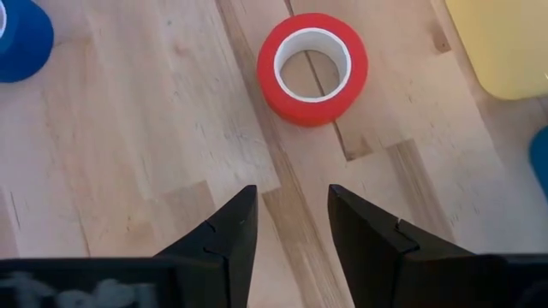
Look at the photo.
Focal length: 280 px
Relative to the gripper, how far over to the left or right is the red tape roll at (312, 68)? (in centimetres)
Seen from the wrist camera, the red tape roll at (312, 68) is offset from the fingertips by 1.5 centimetres to the right.
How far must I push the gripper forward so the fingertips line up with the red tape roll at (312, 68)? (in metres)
For the fingertips to be even with the red tape roll at (312, 68), the arm must advance 0.092 metres.
